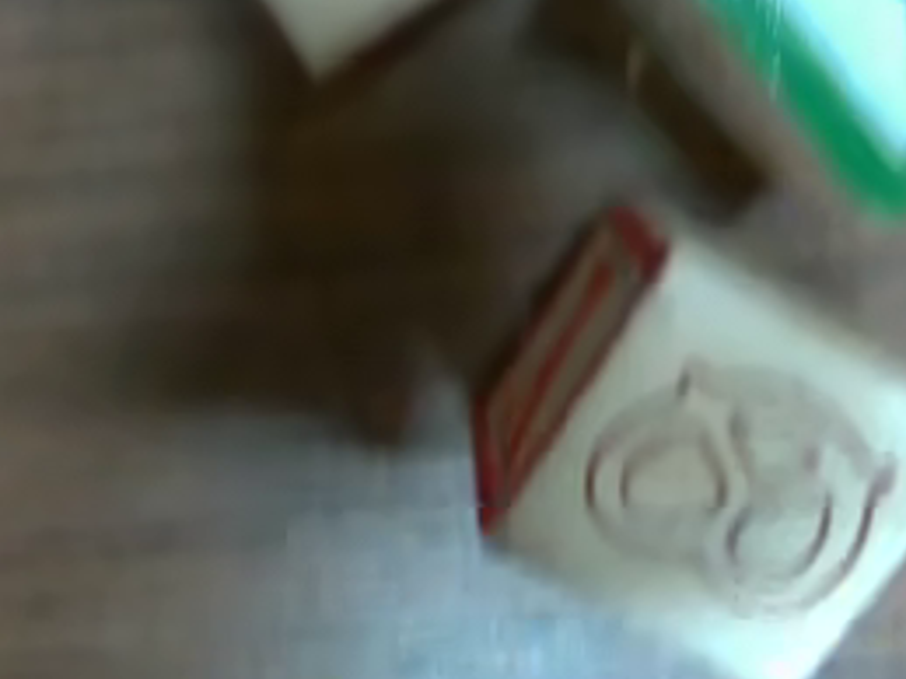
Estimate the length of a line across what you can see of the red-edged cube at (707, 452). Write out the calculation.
True span ~ 2.9 cm
Endpoints: (611, 604), (803, 304)
Apparent span = sqrt((803 - 611)**2 + (604 - 304)**2) = 356 px
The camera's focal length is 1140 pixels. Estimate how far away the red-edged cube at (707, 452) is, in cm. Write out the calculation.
Distance = focal length * true span / apparent span = 1140 * 2.9 / 356 = 9.3 cm
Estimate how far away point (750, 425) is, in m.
0.089
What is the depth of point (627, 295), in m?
0.091
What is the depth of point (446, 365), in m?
0.120
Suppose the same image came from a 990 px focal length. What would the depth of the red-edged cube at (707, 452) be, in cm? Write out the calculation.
Distance = focal length * true span / apparent span = 990 * 2.9 / 356 = 8.1 cm
